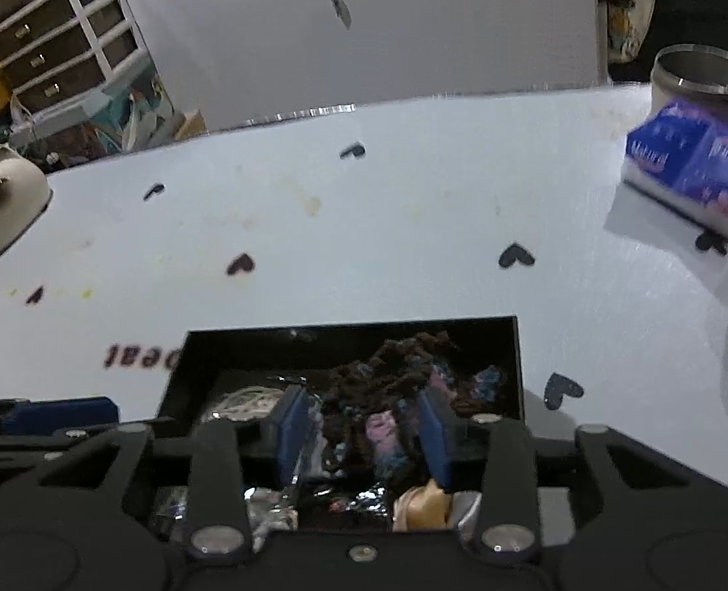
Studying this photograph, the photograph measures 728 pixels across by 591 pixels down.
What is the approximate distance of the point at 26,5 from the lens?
0.847m

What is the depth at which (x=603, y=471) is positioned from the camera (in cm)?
7.1

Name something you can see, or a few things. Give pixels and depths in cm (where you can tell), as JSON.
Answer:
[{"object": "black open box", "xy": [350, 335], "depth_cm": 27.6}, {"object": "white pig-shaped pot", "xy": [0, 206], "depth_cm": 58.0}, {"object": "blue tissue pack", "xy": [696, 165], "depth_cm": 30.4}, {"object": "metal tin", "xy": [704, 80]}]

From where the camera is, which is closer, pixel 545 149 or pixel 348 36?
pixel 545 149

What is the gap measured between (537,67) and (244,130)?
0.789m

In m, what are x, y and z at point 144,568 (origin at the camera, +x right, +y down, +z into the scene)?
(-0.026, 0.032, 0.048)

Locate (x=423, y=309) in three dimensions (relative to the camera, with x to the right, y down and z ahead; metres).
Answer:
(0.043, 0.010, 0.353)

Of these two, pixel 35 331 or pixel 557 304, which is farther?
pixel 35 331

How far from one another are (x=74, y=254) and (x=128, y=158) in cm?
20.5

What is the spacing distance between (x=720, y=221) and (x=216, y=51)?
4.025 ft

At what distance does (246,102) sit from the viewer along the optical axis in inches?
49.56

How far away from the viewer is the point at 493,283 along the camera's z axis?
0.351 meters

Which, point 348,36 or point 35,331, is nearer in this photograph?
point 35,331

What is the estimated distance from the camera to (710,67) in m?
0.371

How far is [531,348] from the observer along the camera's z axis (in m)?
0.308

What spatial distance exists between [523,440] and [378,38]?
1170 mm

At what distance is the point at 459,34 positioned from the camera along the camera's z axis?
3.353 ft

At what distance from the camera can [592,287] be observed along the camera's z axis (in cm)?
32.4
